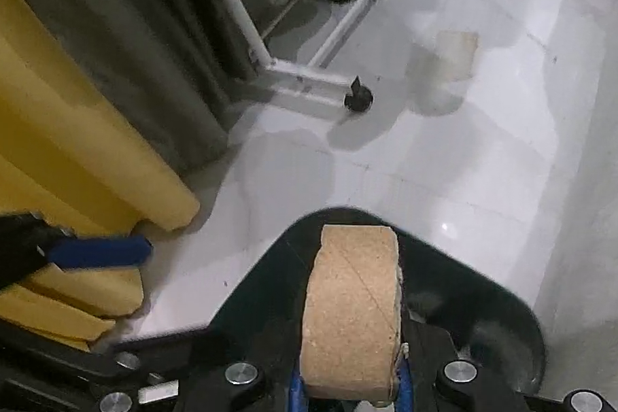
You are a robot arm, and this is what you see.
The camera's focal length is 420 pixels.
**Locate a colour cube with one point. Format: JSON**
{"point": null}

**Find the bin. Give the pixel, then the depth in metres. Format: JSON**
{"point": [490, 298], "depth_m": 0.272}

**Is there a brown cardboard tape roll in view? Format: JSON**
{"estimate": true}

